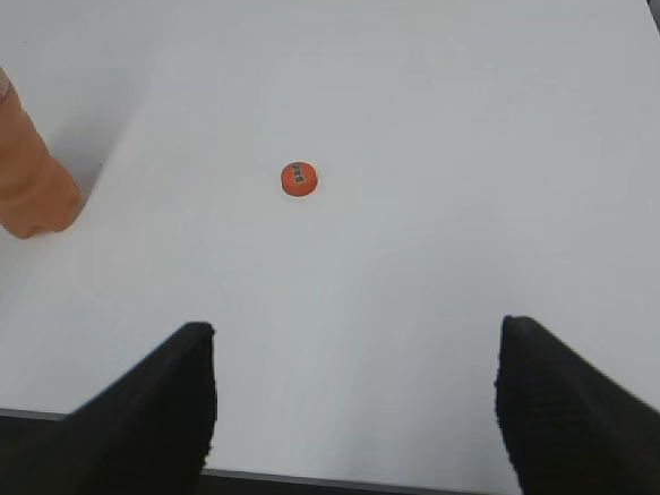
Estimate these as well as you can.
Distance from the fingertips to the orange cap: 351 mm.
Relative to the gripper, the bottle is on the left.
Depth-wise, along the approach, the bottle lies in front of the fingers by 295 mm.
